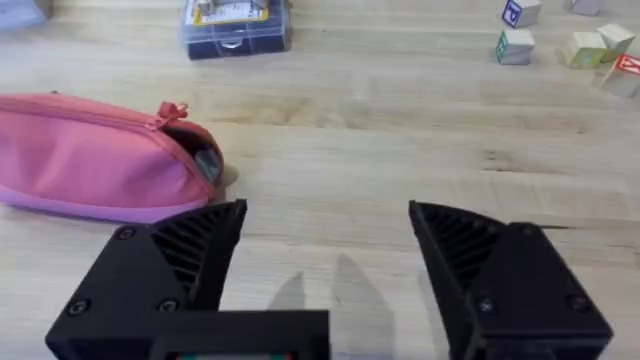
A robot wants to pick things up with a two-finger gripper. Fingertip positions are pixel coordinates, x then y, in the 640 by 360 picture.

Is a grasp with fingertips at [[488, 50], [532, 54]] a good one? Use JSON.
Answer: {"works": true}

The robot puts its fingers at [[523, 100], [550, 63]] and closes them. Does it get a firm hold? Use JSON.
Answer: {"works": false, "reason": "misses"}

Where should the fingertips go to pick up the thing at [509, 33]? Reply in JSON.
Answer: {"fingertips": [[478, 45], [545, 65]]}

